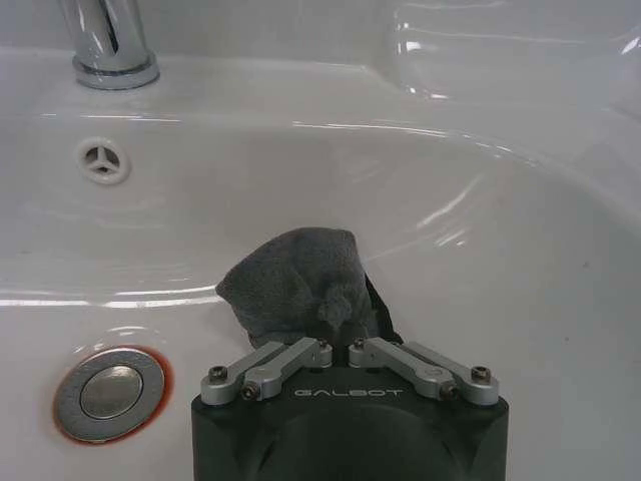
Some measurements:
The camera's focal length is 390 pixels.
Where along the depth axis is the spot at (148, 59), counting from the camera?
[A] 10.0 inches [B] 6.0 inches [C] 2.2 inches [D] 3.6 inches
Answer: A
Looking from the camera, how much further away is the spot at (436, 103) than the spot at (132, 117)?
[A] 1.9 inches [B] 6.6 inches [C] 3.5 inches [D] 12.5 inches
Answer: A
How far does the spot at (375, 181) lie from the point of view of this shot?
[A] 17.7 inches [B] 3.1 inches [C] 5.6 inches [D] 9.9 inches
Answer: D
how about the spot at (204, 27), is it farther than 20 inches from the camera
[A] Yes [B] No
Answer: B
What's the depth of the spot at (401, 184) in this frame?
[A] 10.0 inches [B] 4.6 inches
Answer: A
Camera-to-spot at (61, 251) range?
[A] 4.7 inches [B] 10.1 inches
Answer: B
